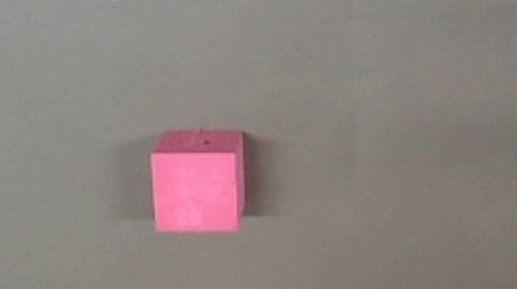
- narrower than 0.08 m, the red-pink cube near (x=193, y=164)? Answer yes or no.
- yes
